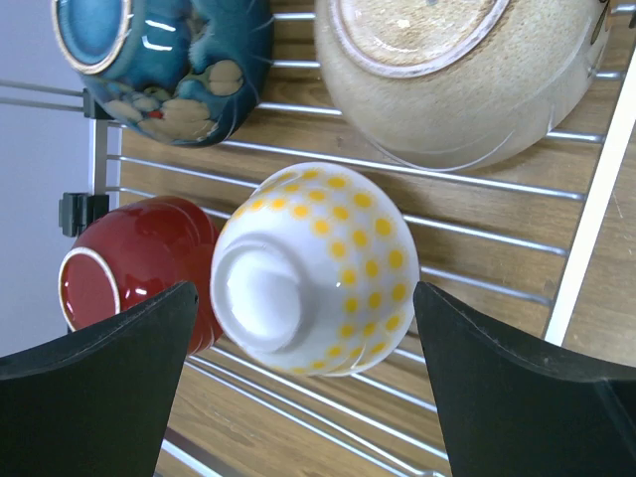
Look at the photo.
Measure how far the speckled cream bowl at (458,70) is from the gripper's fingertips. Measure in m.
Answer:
0.092 m from the fingertips.
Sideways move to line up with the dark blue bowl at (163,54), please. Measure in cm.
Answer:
For the dark blue bowl at (163,54): 6.9 cm left.
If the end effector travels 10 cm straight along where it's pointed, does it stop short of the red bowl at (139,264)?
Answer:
no
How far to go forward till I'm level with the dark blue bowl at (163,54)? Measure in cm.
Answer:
Around 10.6 cm forward.
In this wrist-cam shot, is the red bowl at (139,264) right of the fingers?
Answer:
no
